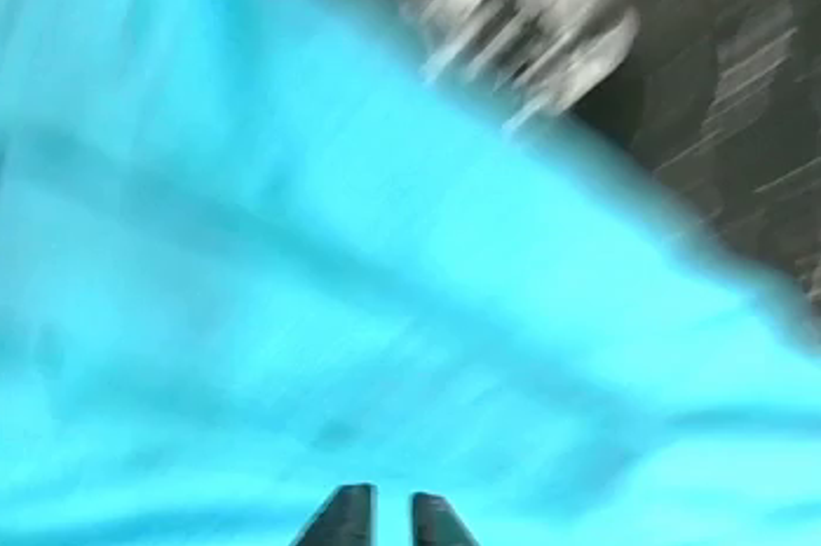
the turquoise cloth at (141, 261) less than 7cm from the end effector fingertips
no
